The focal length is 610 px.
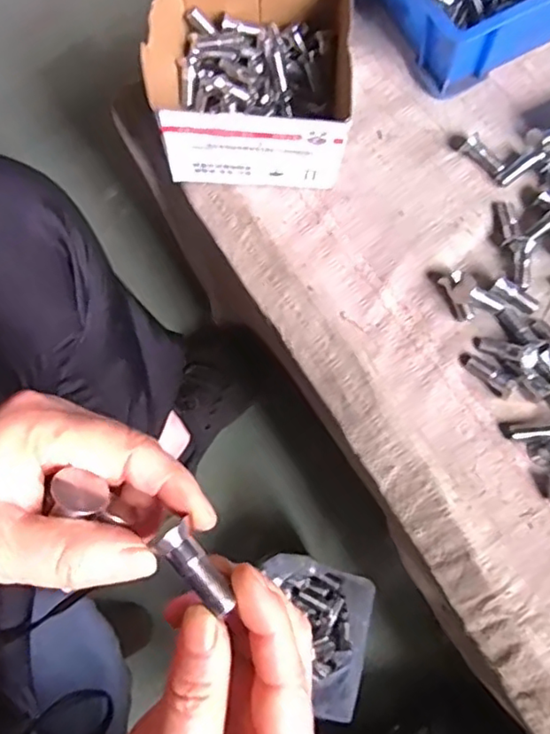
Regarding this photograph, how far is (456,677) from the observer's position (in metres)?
0.60

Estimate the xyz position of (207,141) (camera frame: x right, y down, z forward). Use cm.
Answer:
(-4.7, -15.7, 41.3)

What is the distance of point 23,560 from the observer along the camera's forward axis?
207 millimetres

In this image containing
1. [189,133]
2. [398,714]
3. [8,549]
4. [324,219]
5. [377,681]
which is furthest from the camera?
[377,681]

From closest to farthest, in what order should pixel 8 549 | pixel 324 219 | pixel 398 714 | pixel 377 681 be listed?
pixel 8 549 < pixel 324 219 < pixel 398 714 < pixel 377 681

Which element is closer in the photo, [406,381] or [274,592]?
[274,592]

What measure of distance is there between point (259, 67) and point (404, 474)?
0.32 meters

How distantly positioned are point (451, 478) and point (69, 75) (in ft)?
2.63

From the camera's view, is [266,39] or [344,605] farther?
[344,605]

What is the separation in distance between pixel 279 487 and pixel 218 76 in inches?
17.75

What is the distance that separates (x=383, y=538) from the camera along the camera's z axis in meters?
0.72

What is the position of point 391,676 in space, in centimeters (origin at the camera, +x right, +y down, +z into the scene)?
(11.8, 31.3, 65.0)

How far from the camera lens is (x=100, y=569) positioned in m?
0.21

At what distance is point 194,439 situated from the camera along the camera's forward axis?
638 mm

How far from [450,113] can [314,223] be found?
0.15m

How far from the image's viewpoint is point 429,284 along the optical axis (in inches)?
17.89

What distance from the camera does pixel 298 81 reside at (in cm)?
46.7

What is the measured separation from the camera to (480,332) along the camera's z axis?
1.441ft

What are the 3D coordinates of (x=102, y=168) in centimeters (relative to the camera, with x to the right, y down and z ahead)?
(-24.1, -27.7, 82.7)

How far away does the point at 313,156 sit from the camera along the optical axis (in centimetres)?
42.7

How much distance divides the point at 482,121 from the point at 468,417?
246mm

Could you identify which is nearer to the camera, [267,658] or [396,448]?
[267,658]

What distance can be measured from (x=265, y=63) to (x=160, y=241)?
1.267 feet
